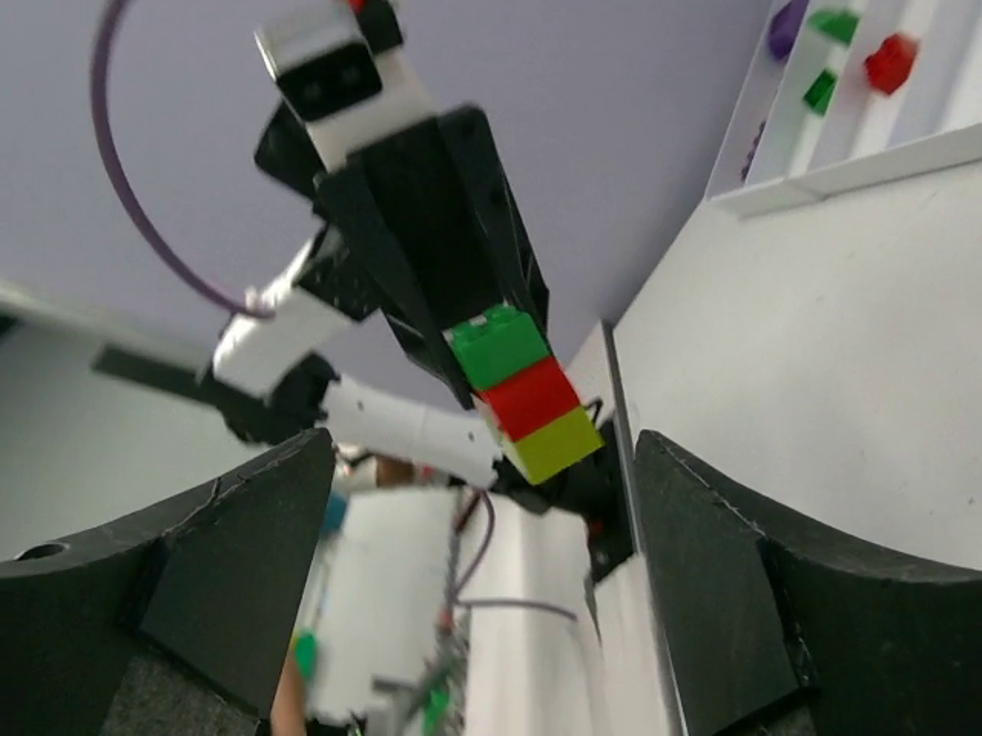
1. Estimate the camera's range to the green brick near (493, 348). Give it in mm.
Approximately 232 millimetres.
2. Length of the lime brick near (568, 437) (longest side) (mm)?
Approximately 32 millimetres.
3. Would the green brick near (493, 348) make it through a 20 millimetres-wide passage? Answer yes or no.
No.
